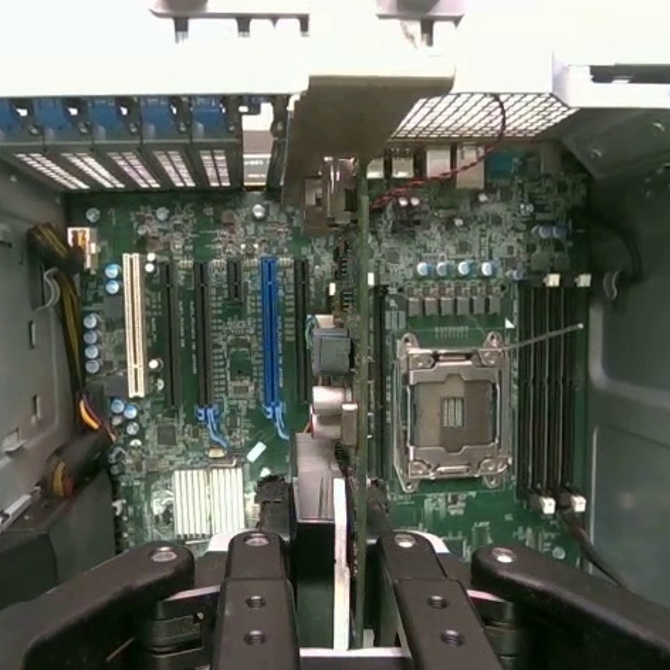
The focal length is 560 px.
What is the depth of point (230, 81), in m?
0.192
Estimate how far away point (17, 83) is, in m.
0.189
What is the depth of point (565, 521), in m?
0.358
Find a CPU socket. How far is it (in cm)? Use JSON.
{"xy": [450, 399], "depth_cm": 35.7}
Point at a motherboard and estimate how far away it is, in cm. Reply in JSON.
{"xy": [220, 308], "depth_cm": 34.7}
